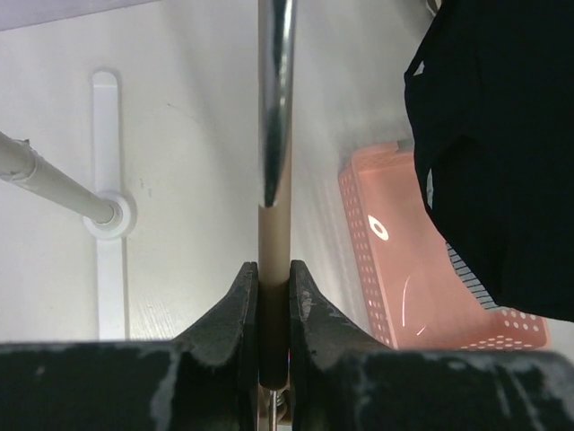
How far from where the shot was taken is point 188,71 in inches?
20.67

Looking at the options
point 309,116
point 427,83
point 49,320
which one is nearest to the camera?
point 427,83

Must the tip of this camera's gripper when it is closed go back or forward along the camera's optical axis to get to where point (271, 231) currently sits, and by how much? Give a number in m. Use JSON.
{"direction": "back", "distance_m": 0.031}

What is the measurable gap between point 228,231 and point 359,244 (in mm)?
173

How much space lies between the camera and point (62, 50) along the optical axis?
1.622 ft

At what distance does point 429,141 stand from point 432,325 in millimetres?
330

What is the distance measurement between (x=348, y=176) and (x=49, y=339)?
41.5 cm

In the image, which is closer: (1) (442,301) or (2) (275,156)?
(2) (275,156)

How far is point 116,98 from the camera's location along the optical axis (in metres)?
0.486

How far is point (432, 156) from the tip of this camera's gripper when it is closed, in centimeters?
20.6

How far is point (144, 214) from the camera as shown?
491 mm

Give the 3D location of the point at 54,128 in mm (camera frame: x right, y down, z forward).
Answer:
(-294, -109, 480)

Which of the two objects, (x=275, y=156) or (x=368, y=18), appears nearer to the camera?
(x=275, y=156)

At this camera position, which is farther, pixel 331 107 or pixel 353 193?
pixel 331 107

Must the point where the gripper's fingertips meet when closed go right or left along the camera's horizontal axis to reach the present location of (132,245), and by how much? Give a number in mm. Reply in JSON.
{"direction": "left", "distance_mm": 190}

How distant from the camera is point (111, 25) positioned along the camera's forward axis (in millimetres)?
511

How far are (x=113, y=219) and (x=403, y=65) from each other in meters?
0.470

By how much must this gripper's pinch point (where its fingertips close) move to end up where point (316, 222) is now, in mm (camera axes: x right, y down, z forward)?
(44, -10, 386)

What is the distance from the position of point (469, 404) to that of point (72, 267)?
1.699 ft

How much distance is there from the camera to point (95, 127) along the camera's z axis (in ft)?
1.568

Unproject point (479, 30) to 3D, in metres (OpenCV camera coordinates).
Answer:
(0.131, -0.125, 0.264)

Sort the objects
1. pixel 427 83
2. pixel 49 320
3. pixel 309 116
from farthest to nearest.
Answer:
1. pixel 309 116
2. pixel 49 320
3. pixel 427 83

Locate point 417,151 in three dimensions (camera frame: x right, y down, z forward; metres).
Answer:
(0.111, -0.054, 0.330)

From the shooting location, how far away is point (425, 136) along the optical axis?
1.042 ft

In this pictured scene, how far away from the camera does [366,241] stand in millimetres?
481

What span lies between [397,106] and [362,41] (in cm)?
11.1

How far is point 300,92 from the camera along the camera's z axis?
0.554 m
